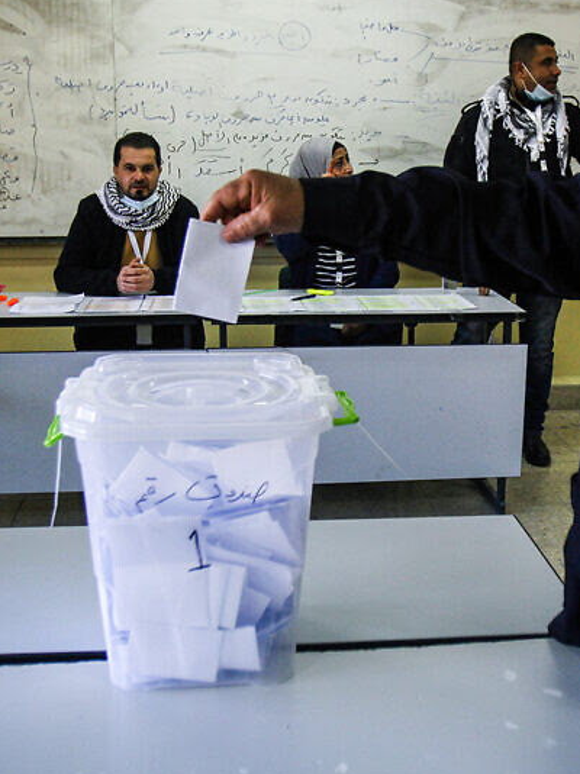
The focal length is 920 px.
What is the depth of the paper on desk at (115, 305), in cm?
327.1
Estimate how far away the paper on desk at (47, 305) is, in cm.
328.9
